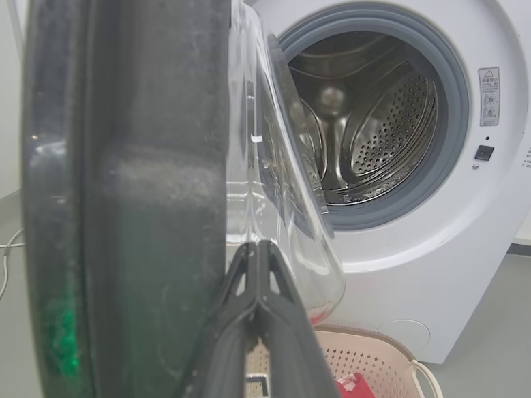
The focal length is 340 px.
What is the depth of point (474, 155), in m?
0.513
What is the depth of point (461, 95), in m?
0.474
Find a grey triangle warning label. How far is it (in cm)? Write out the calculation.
Pixel: (489, 74)
Edge pixels: (489, 67), (490, 125)
Apparent size = √((490 - 489)² + (125 - 67)²) = 58 px
Physical size ≈ 8.1 cm
Depth = focal length · physical size / apparent size = 340 · 8.1 / 58 = 47.5 cm
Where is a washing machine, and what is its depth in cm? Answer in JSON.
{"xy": [444, 79], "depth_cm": 46.4}
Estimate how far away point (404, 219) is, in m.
0.579
